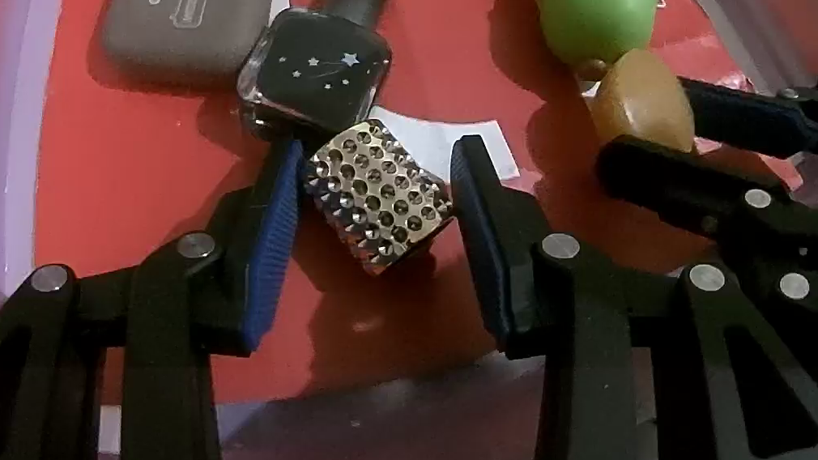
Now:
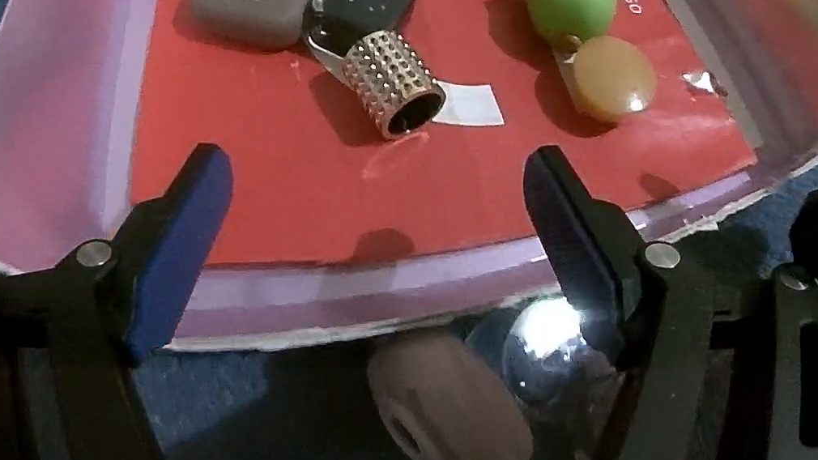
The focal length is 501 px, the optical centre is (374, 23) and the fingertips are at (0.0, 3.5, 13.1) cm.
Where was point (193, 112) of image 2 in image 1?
[106, 186]
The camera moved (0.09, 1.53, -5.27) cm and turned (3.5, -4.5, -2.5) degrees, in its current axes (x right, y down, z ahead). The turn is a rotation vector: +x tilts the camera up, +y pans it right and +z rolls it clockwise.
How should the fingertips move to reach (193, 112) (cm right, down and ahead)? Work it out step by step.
In image 1: (106, 186)
Lens distortion: too large to triangulate
Estimated depth ≈ 17.1 cm
Right of the camera ≈ -6.6 cm
Down from the camera ≈ 3.3 cm
From the fingertips = (right, down, depth) - fingertips = (-6.6, 3.3, 17.1) - (0.0, 3.5, 13.1) = (-6.6, -0.2, 4.0) cm
Would closing now pinch that exact spot? no
